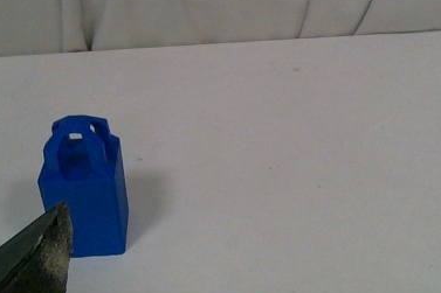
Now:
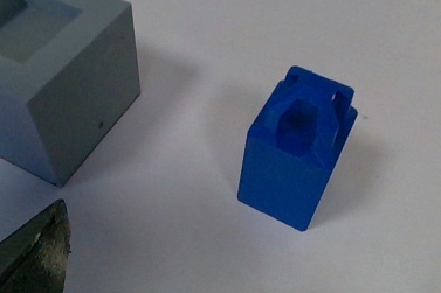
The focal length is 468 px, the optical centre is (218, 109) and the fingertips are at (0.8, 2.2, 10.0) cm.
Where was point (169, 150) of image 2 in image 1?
out of view
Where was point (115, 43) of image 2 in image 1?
out of view
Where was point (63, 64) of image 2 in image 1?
out of view
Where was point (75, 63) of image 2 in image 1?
out of view
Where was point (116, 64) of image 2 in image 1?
out of view
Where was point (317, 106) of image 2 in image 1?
[81, 133]
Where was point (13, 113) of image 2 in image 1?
out of view
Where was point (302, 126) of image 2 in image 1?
[80, 161]
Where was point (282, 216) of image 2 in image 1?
[100, 249]
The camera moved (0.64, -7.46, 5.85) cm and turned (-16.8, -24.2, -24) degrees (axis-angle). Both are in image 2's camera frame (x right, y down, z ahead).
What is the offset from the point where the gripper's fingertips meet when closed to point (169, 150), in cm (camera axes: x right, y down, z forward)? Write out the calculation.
In image 1: out of view, so can't triangulate
Estimated depth ≈ 30.9 cm
Right of the camera = (x − centre x) × depth ÷ focal length = (169 − 218) × 30.9 ÷ 468 = -3.2 cm
Down from the camera = (y − centre y) × depth ÷ focal length = (150 − 109) × 30.9 ÷ 468 = 2.7 cm
Offset = (right, down, depth) − fingertips = (-3.2, 2.7, 30.9) − (0.8, 2.2, 10.0) = (-4.0, 0.5, 20.9) cm
Is that point where the fingertips would close? no
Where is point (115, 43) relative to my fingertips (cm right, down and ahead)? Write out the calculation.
In image 1: out of view, so can't triangulate
Estimated depth ≈ 27.7 cm
Right of the camera = (x − centre x) × depth ÷ focal length = (115 − 218) × 27.7 ÷ 468 = -6.1 cm
Down from the camera = (y − centre y) × depth ÷ focal length = (43 − 109) × 27.7 ÷ 468 = -3.9 cm
Offset = (right, down, depth) − fingertips = (-6.1, -3.9, 27.7) − (0.8, 2.2, 10.0) = (-6.9, -6.1, 17.7) cm
Is that point where the fingertips would close? no
